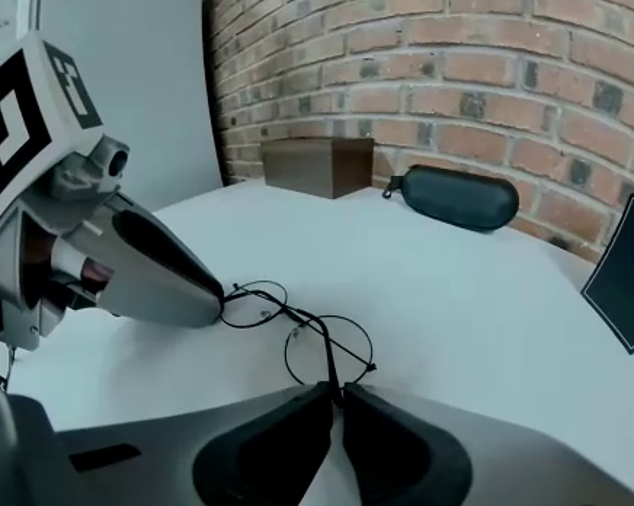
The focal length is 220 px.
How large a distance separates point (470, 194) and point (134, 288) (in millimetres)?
331

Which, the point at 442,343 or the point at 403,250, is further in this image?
the point at 403,250

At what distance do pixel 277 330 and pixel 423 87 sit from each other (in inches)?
16.16

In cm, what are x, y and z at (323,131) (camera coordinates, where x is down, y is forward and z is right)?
(-27.7, 47.5, 1.1)

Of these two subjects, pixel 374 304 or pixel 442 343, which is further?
pixel 374 304

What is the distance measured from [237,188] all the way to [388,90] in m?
0.37

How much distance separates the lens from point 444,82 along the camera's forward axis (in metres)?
0.27

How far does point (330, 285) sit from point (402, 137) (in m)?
0.33

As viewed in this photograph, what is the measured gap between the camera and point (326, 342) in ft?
0.45

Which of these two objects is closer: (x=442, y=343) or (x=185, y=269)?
(x=442, y=343)

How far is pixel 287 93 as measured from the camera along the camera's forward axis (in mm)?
498

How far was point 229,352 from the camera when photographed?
13.8 cm

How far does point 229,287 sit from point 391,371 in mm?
157

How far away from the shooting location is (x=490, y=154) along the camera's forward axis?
26.7cm

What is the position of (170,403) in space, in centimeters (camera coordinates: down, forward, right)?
(9.1, 10.7, -9.5)

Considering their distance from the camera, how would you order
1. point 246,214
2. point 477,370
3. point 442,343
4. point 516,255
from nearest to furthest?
point 477,370
point 442,343
point 516,255
point 246,214

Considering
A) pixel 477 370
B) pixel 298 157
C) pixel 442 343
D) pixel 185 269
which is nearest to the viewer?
pixel 477 370

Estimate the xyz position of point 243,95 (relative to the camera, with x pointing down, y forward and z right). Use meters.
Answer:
(-0.497, 0.612, -0.235)

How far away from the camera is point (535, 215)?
0.24 metres

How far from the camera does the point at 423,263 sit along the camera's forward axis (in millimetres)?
203

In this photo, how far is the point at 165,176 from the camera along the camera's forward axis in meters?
0.63

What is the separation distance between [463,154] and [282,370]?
0.39 metres

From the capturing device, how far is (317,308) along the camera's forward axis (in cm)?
16.6
